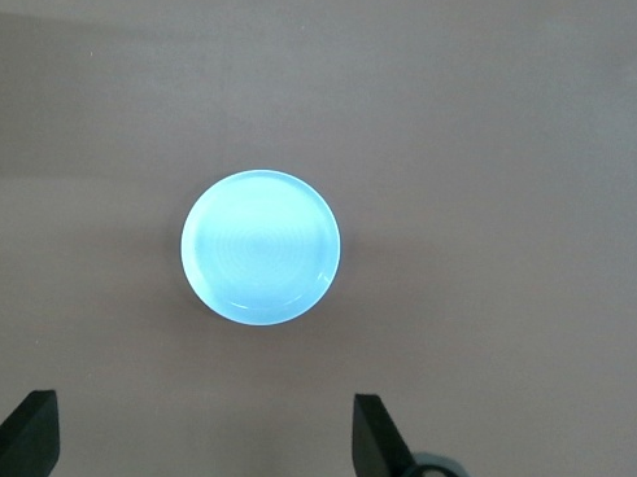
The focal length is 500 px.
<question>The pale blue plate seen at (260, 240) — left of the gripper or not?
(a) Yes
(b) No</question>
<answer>(b)</answer>
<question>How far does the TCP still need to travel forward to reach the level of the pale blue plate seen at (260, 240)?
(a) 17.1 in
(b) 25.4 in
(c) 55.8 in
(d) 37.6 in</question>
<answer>(a)</answer>
